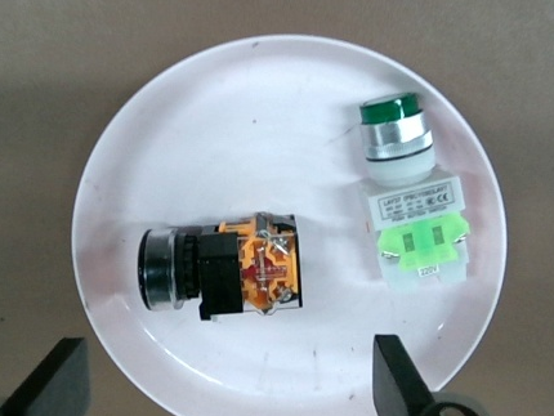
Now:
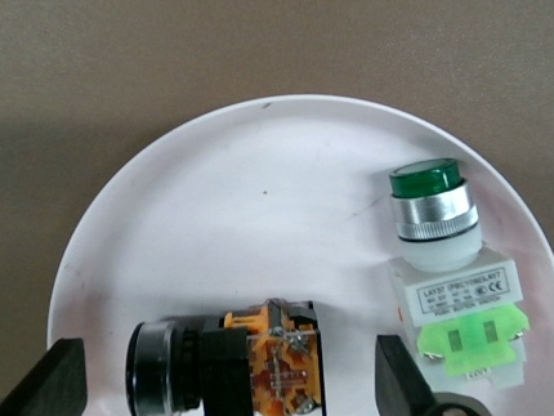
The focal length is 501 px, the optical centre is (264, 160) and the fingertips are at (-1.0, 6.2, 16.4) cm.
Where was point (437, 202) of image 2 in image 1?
[397, 127]
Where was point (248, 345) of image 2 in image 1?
[238, 245]
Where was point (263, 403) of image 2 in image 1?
[250, 292]
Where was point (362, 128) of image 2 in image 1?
[338, 66]
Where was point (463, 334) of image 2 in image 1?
[415, 237]
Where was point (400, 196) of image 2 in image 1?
[367, 123]
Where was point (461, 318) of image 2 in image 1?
[414, 224]
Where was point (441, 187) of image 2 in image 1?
[400, 114]
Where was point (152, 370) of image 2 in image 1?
[160, 266]
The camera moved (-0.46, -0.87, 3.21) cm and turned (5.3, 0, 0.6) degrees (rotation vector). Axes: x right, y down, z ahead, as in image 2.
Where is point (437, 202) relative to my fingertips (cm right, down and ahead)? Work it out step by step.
Same point in image 1: (397, 127)
Lens distortion: small
Corrected for the turn = (397, 127) rotated by (-5.3, 0, -0.6) degrees = (397, 172)
Disparity in x = 397 − 437 = -40 px
Pixels from centre = 397 − 264 = 133 px
Depth = (focal length × move right − pixels from centre × move ahead) ÷ disparity = (501 × (-0.46) − 133 × 3.21) ÷ (-40) = (-230.46 − 426.93) ÷ (-40) = -657.39 ÷ (-40) = 16.4 cm
Right of the camera = (x − centre x) × depth ÷ focal length = (437 − 264) × 16.4 ÷ 501 = 5.7 cm
Down from the camera = (y − centre y) × depth ÷ focal length = (202 − 160) × 16.4 ÷ 501 = 1.4 cm
Offset = (right, down, depth) − fingertips = (5.7, 1.4, 16.4) − (-1.0, 6.2, 16.4) = (6.7, -4.8, 0.0) cm
Between the fingers? no
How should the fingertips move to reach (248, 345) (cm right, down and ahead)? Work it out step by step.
Same point in image 1: (238, 245)
Lens distortion: small
Corrected for the turn = (238, 245) rotated by (-5.3, 0, -0.6) degrees = (239, 294)
Disparity in y = 294 − 345 = -51 px
Pixels from centre = 294 − 160 = 134 px
Depth = (focal length × move down − pixels from centre × move ahead) ÷ disparity = (501 × (-0.87) − 134 × 3.21) ÷ (-51) = (-435.87 − 430.14) ÷ (-51) = -866.01 ÷ (-51) = 17.0 cm
Right of the camera = (x − centre x) × depth ÷ focal length = (248 − 264) × 17.0 ÷ 501 = -0.5 cm
Down from the camera = (y − centre y) × depth ÷ focal length = (345 − 160) × 17.0 ÷ 501 = 6.3 cm
Offset = (right, down, depth) − fingertips = (-0.5, 6.3, 17.0) − (-1.0, 6.2, 16.4) = (0.5, 0.1, 0.6) cm
Between the fingers? maybe
